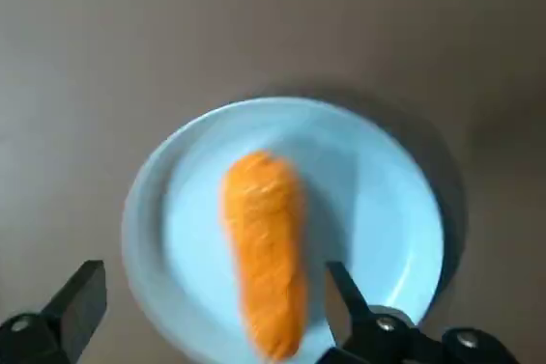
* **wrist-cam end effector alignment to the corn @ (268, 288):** 0.025 m right and 0.038 m down
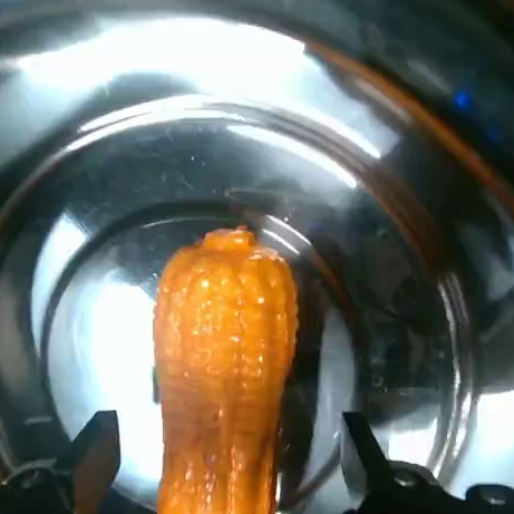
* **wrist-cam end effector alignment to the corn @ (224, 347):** 0.000 m left and 0.037 m up
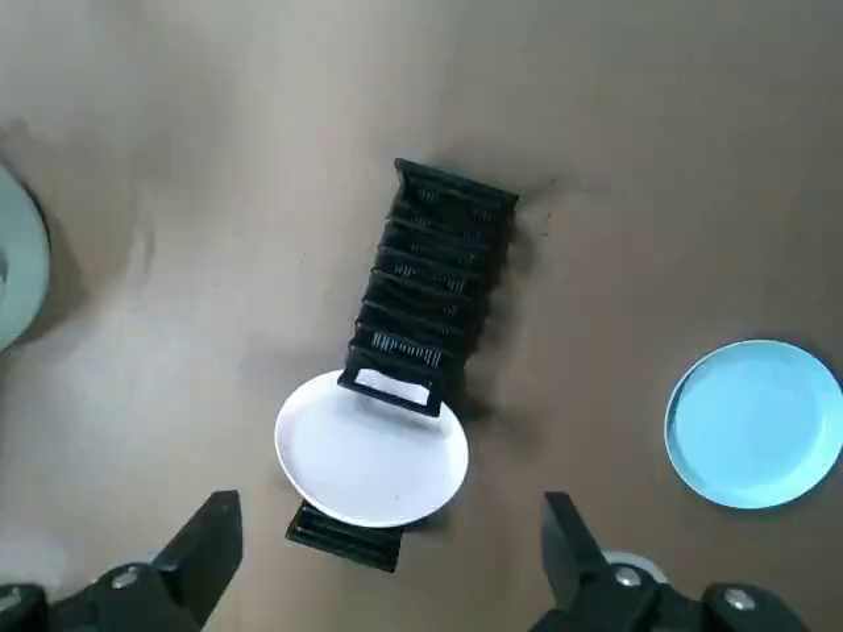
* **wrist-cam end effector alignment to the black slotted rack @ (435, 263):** 0.019 m right and 0.067 m up
